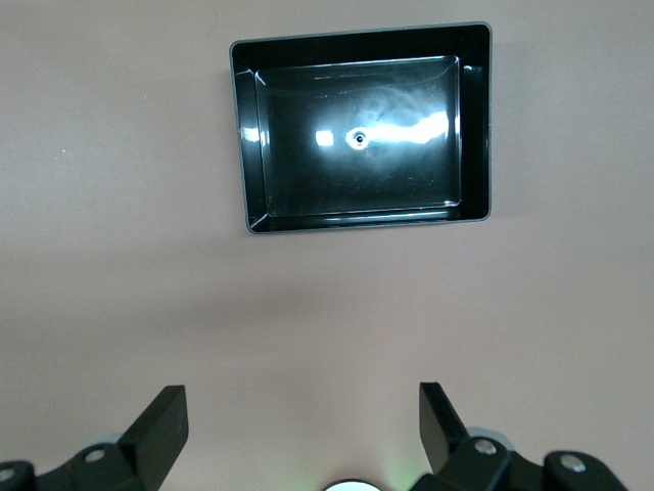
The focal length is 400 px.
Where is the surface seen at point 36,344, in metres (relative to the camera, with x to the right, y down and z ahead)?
(-0.506, 0.167, 0.676)

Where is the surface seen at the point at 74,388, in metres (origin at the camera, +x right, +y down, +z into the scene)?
(-0.450, 0.248, 0.690)

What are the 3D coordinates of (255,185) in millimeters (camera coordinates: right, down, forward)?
(-109, -91, 584)

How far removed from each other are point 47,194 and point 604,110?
866 mm

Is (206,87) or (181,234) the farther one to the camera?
(181,234)

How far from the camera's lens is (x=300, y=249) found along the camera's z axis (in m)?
0.631

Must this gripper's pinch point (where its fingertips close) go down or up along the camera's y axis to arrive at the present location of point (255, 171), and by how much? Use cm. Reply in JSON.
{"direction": "up", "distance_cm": 17.2}

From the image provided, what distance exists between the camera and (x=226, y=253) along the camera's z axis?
2.088 feet

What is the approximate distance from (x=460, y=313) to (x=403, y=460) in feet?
0.947

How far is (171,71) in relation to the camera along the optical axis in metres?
0.587

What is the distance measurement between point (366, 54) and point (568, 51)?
0.294 meters

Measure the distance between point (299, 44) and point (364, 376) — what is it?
51.7cm

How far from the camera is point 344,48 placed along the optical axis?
529 millimetres

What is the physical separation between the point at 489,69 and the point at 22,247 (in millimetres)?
755

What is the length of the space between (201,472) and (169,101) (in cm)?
64.1

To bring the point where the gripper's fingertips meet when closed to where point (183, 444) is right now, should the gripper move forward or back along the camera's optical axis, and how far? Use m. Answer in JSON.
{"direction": "back", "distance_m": 0.018}

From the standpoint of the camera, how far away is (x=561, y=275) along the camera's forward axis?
0.627m

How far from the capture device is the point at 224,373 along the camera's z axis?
676 millimetres

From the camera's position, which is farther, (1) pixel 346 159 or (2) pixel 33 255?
(2) pixel 33 255

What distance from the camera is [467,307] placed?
0.641m

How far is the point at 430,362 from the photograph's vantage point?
661mm

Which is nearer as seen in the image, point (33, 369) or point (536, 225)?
point (536, 225)

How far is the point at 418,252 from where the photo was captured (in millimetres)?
627

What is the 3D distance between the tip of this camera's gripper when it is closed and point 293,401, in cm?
56.0

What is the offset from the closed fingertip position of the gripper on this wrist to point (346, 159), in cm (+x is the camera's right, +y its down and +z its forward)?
(3.7, -19.4, 44.1)
